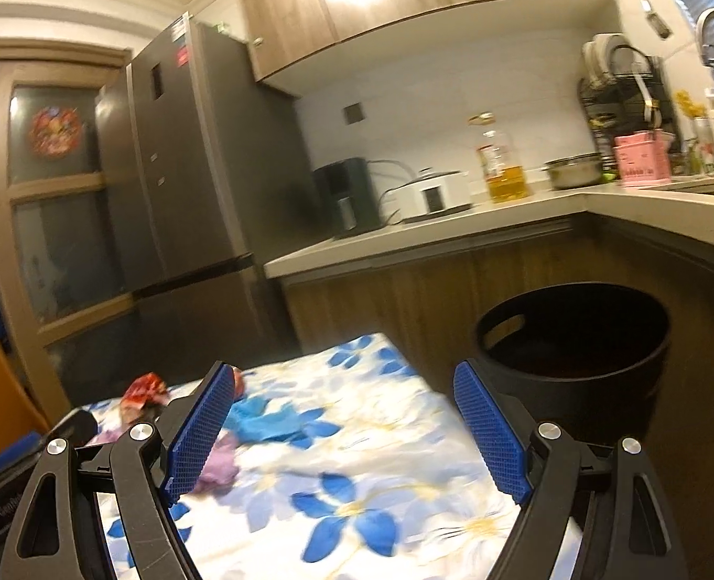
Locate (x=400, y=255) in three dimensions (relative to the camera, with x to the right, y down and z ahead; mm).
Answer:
(121, -95, 898)

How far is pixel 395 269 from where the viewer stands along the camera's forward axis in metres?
0.913

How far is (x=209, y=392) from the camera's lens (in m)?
0.091

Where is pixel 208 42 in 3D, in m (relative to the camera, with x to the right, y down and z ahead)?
(-0.533, -0.910, 0.837)

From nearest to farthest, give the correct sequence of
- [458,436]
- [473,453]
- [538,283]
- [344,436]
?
[473,453] < [458,436] < [344,436] < [538,283]

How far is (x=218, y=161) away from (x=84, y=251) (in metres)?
0.832

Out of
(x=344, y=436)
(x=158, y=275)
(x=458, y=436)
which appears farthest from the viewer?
(x=158, y=275)

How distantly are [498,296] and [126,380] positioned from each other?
1519mm

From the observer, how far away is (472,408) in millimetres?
100

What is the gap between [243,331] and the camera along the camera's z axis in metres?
0.994

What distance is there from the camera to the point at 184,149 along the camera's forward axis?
0.867 metres

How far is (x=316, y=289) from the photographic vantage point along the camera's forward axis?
39.95 inches

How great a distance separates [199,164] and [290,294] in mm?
517

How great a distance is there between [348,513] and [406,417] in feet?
0.466

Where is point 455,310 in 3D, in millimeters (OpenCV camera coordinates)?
(280, 58, 890)

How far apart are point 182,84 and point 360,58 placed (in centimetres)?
73.2

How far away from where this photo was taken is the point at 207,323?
1.037 meters

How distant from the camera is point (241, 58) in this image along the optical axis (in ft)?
3.328

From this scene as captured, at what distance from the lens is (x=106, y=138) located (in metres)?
0.999

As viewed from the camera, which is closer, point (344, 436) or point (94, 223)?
point (344, 436)

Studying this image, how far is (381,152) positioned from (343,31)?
577 mm

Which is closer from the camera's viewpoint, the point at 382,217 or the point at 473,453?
the point at 473,453

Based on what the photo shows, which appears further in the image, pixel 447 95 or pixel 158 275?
pixel 447 95
